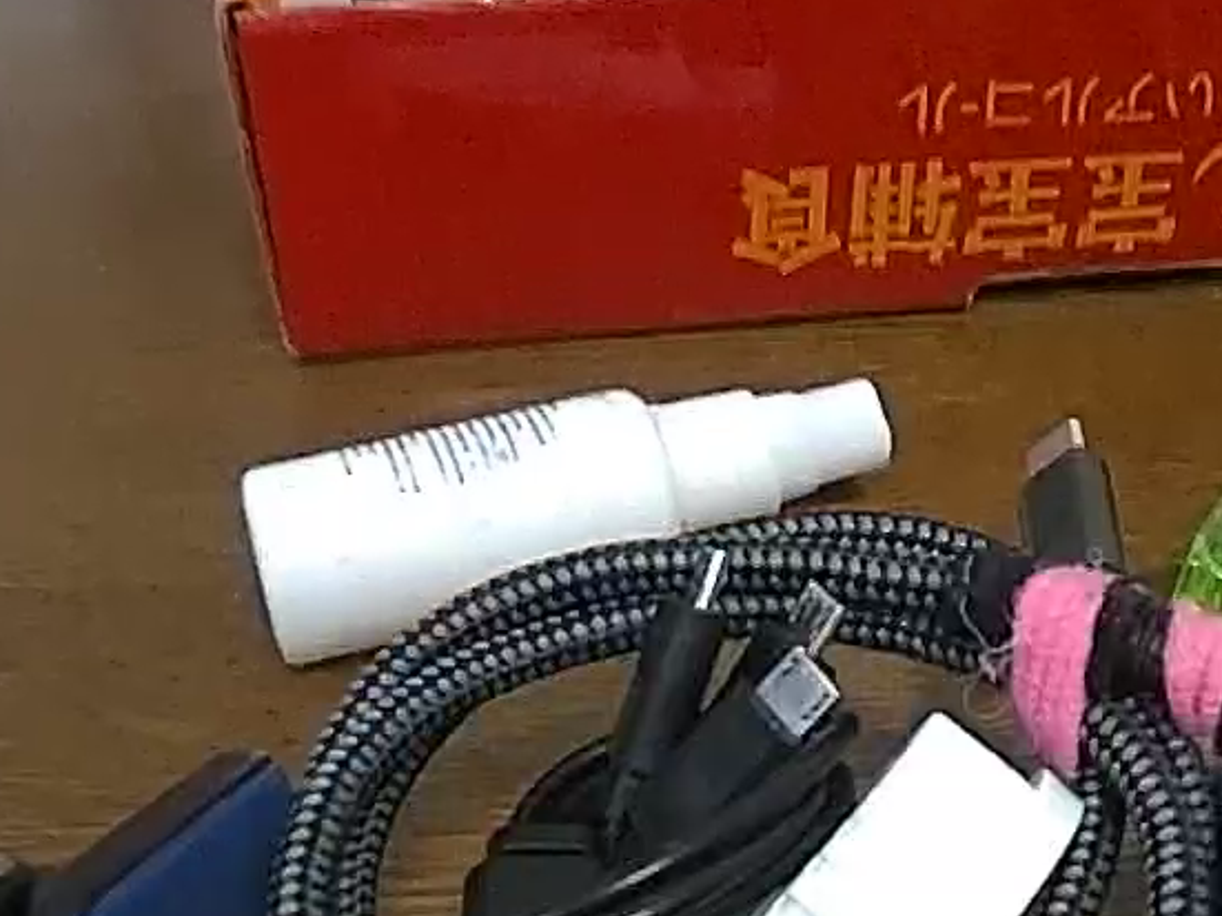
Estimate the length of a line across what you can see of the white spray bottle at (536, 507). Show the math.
Actual span ≈ 9.9 cm
Endpoints: (252, 573), (892, 425)
Span in pixels = √((892 - 252)² + (573 - 425)²) = 657 px
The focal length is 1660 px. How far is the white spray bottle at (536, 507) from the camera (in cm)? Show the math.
Distance = focal length × actual span / span in pixels = 1660 × 9.9 / 657 = 25.0 cm
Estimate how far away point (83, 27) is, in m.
0.502
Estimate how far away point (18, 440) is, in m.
0.289
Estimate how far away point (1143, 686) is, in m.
0.142
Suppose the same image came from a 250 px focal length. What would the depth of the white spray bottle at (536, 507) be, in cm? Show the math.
Distance = focal length × actual span / span in pixels = 250 × 9.9 / 657 = 3.8 cm
